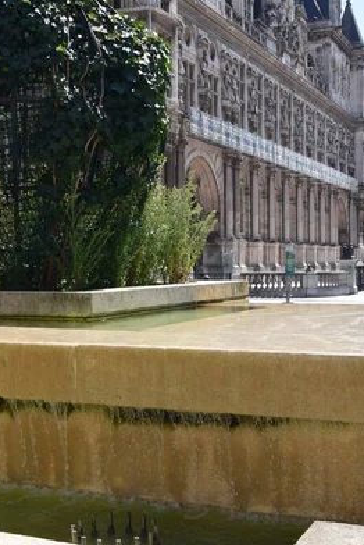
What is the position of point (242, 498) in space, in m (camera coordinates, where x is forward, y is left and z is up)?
(4.33, -0.32, -1.18)

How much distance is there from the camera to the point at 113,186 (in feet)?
27.2

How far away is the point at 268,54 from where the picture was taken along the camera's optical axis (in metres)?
47.3

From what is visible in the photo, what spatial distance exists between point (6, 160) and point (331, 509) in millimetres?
4932

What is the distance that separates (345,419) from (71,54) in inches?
191

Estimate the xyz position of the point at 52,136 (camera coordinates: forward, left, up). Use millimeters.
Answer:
(7467, 1182, 1233)

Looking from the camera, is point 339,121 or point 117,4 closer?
point 117,4

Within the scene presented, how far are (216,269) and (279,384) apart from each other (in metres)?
34.5

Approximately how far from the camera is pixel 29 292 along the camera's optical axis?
6994 millimetres

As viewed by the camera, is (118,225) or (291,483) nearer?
(291,483)

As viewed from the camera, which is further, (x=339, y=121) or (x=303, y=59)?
(x=339, y=121)

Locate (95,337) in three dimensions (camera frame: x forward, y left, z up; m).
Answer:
(5.36, 0.57, -0.42)

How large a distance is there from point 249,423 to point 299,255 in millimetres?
50430

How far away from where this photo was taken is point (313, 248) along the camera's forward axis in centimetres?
5739

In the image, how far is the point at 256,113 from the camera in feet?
151

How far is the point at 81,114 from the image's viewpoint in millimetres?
7519

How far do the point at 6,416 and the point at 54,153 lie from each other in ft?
10.5

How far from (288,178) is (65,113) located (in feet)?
149

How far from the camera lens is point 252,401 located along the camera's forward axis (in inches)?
167

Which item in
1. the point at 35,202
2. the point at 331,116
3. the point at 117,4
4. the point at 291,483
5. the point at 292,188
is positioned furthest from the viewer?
the point at 331,116

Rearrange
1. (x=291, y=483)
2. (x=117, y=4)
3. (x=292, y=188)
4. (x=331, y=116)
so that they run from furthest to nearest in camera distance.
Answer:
1. (x=331, y=116)
2. (x=292, y=188)
3. (x=117, y=4)
4. (x=291, y=483)

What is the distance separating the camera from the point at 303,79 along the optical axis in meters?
54.1

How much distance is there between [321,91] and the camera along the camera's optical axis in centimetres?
6021
